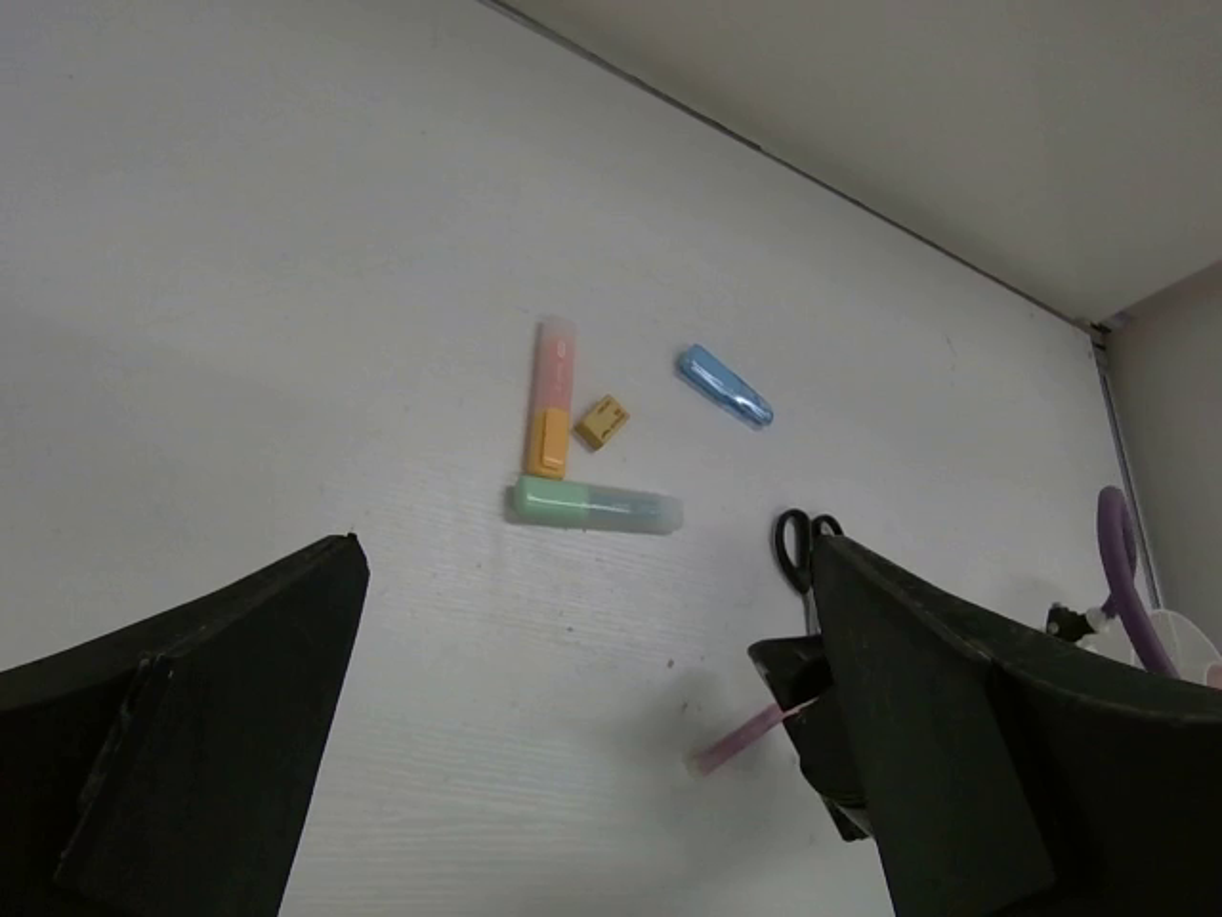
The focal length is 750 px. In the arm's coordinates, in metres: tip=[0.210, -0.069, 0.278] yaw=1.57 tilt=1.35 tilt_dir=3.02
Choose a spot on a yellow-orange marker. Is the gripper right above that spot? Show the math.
Yellow-orange marker: at (558, 335)
Spot straight below the gripper: (354, 706)
Offset right in the image ≈ 0.098 m
Offset up in the image ≈ 0.243 m
Image right, in the arm's axes = (cos(yaw), sin(yaw)) = (cos(1.57), sin(1.57)) = (0.001, 1.000)
Image up, in the arm's axes = (-sin(yaw), cos(yaw)) = (-1.000, 0.001)
Move = offset right × image right + offset up × image up = 0.098 × (0.001, 1.000) + 0.243 × (-1.000, 0.001) = (-0.243, 0.098) m
Target = tip + move = (0.210, -0.069) + (-0.243, 0.098) = (-0.033, 0.029) m
Length of the move = √((-0.243)² + 0.098²) = 0.262 m
Lined up (within 0.02 m)? 0.262 ≥ 0.02, so no
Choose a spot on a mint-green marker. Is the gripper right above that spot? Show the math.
Mint-green marker: at (566, 505)
Spot straight below the gripper: (354, 706)
Offset right in the image ≈ 0.105 m
Offset up in the image ≈ 0.120 m
Image right, in the arm's axes = (cos(yaw), sin(yaw)) = (cos(1.57), sin(1.57)) = (0.001, 1.000)
Image up, in the arm's axes = (-sin(yaw), cos(yaw)) = (-1.000, 0.001)
Move = offset right × image right + offset up × image up = 0.105 × (0.001, 1.000) + 0.120 × (-1.000, 0.001) = (-0.120, 0.105) m
Target = tip + move = (0.210, -0.069) + (-0.120, 0.105) = (0.090, 0.036) m
Length of the move = √((-0.120)² + 0.105²) = 0.159 m
Lined up (within 0.02 m)? 0.159 ≥ 0.02, so no
